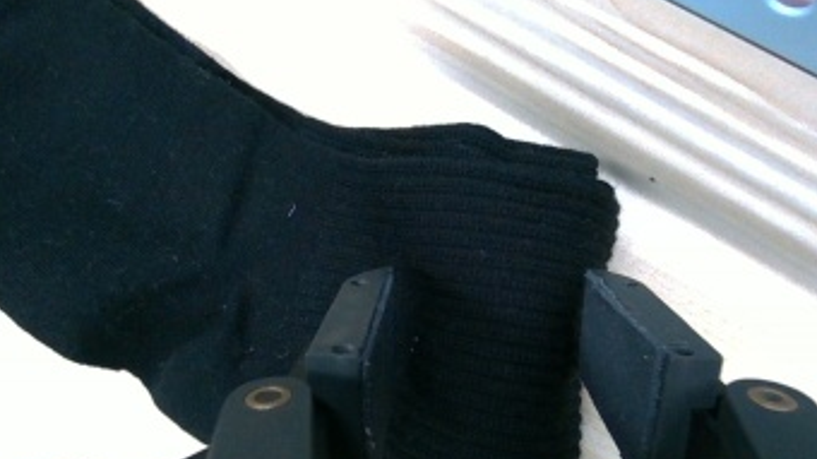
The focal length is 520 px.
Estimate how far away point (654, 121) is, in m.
0.133
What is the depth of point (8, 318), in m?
0.161
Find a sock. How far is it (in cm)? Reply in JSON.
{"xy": [162, 217], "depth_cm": 14.5}
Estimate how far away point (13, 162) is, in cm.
15.9
